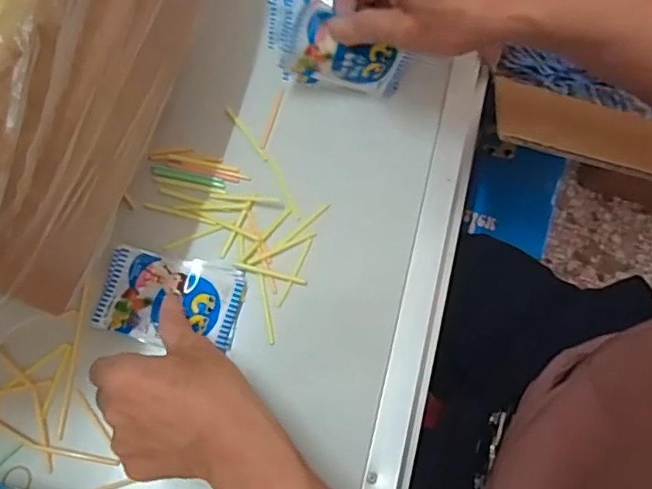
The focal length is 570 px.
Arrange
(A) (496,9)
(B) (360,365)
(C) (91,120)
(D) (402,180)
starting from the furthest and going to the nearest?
(D) (402,180), (B) (360,365), (A) (496,9), (C) (91,120)

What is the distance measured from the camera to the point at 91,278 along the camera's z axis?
17.28 inches

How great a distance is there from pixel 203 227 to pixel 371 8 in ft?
0.699

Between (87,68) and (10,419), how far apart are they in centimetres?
26.5

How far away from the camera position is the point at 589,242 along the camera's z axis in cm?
121.5

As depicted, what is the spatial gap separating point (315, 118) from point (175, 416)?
0.283 m

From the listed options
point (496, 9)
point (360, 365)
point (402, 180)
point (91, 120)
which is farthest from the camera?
point (402, 180)

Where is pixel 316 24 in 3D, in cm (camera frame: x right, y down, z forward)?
(-0.8, -16.8, 44.1)

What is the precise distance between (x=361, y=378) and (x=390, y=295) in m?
0.073

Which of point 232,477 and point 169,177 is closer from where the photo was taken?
point 232,477

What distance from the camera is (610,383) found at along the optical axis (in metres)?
0.326

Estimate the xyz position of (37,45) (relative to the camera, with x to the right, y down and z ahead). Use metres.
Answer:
(-0.134, -0.092, 0.257)

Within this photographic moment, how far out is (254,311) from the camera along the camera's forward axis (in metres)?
0.439

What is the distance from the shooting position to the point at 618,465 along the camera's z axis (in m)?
0.284

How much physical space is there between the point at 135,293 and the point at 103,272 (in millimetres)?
35

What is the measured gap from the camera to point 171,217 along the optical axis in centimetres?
46.1

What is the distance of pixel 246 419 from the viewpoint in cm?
33.7

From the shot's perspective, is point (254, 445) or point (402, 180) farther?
point (402, 180)

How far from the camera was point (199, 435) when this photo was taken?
0.334 metres

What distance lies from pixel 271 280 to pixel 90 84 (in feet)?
0.667

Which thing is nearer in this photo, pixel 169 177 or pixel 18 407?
pixel 18 407

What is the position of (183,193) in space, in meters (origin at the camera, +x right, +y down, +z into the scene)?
(-0.119, -0.043, 0.467)

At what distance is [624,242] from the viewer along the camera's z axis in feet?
4.017
